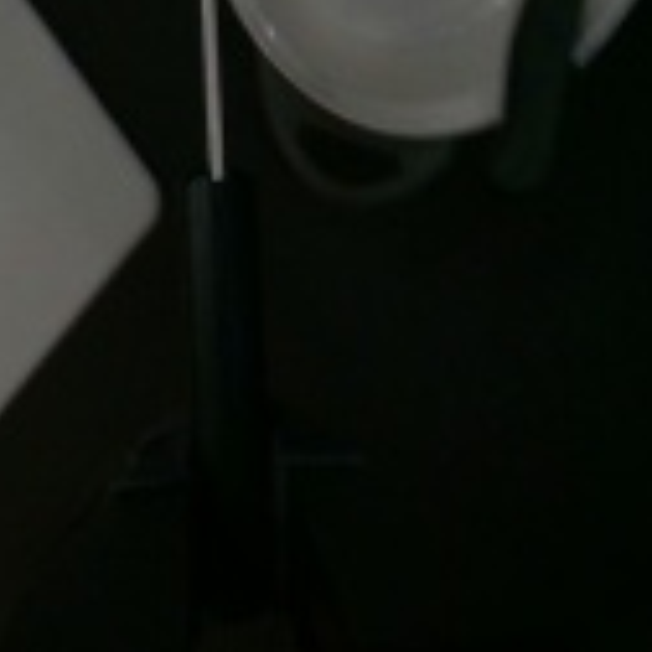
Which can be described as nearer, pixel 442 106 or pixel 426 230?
pixel 442 106

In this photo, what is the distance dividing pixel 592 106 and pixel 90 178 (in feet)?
0.535

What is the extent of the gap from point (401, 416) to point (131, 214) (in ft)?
0.357

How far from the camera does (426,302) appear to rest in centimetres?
28.7

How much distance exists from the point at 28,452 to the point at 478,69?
189 millimetres

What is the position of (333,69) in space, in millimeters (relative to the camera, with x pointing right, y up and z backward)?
(2, 54, -236)

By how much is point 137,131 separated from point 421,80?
0.095 m

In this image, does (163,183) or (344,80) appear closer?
(344,80)

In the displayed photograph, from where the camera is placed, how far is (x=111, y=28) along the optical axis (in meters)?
0.262

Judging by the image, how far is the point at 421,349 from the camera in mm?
291

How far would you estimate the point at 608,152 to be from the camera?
275 mm

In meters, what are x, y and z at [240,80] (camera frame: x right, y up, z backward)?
(-0.028, 0.061, -0.269)

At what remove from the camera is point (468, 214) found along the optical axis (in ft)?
0.919

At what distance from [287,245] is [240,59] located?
4.9 centimetres

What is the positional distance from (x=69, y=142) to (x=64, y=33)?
27 millimetres

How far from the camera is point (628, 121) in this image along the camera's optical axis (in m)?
0.273

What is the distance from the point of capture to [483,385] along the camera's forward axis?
11.55 inches

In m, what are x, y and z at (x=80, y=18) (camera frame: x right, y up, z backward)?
(-0.081, 0.076, -0.261)

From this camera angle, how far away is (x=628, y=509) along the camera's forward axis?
301mm

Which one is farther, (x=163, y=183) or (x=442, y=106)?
(x=163, y=183)

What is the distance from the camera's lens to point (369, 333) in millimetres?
290
